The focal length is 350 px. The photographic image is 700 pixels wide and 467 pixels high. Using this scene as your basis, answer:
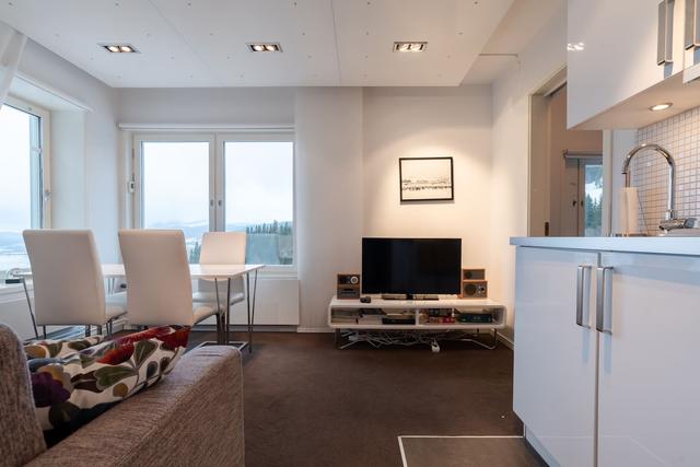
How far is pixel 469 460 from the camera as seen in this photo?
5.16 ft

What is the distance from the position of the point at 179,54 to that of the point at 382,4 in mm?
1693

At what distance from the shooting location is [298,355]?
2936 mm

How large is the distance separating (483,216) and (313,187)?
181 cm

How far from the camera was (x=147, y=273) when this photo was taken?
2.20 m

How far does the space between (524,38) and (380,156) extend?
1.60m

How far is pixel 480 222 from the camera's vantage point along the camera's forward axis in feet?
12.1

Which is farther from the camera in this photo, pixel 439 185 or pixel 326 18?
pixel 439 185

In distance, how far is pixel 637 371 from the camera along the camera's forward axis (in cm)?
94

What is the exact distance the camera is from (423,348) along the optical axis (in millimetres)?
3191

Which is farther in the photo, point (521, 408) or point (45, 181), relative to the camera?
point (45, 181)

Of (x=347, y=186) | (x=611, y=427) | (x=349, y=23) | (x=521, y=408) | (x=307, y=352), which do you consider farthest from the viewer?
(x=347, y=186)

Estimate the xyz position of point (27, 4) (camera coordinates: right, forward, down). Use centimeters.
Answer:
(-203, 222, -144)

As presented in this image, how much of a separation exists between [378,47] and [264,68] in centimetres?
104

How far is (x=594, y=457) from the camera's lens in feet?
3.61

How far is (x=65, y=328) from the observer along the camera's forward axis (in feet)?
10.7

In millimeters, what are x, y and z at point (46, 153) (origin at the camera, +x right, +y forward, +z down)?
(-2886, 3342, -759)

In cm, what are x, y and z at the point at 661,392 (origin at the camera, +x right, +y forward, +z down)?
(76, 86, 39)

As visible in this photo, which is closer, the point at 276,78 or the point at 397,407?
the point at 397,407

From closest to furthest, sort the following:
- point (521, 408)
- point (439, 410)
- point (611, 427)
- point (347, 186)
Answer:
point (611, 427) → point (521, 408) → point (439, 410) → point (347, 186)

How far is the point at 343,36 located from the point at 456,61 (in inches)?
39.3

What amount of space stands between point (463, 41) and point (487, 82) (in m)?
1.24

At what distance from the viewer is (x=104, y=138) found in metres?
3.69
